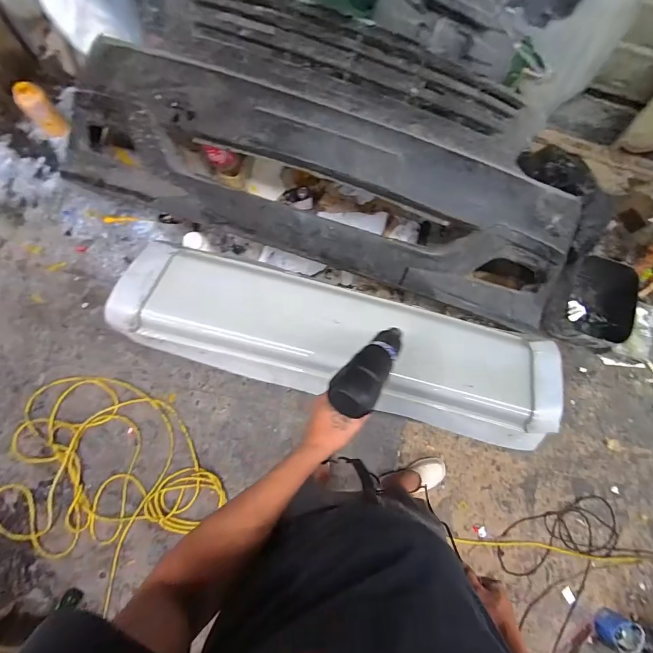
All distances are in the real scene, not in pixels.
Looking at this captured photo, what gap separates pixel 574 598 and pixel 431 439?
809 mm

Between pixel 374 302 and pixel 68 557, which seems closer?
pixel 374 302

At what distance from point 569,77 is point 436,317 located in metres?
1.556

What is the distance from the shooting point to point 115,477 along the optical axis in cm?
138.3

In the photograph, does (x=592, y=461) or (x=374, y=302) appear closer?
(x=374, y=302)

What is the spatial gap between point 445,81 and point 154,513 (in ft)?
5.813

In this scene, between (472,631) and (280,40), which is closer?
(472,631)

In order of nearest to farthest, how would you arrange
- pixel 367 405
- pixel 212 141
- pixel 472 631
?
pixel 472 631 < pixel 367 405 < pixel 212 141

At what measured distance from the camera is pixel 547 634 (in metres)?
1.257

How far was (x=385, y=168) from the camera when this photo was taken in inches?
42.62

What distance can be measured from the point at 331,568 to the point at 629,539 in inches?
67.71

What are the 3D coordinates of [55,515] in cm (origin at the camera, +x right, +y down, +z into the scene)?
(-95.5, 67.7, 133.9)

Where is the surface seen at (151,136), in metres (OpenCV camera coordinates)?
(-0.528, -0.576, 1.200)

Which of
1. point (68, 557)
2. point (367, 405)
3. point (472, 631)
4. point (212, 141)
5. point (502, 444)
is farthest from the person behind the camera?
point (68, 557)

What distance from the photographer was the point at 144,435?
1417 millimetres

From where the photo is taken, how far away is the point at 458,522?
1368 millimetres

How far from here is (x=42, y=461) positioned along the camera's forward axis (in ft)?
4.579

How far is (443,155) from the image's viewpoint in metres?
1.134

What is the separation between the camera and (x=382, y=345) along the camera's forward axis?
2.007 ft

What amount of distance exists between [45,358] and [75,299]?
0.819 ft

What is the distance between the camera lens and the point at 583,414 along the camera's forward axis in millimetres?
1465

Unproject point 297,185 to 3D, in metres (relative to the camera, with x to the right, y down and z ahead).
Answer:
(-0.112, -0.590, 1.599)

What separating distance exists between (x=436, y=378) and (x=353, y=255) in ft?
1.549
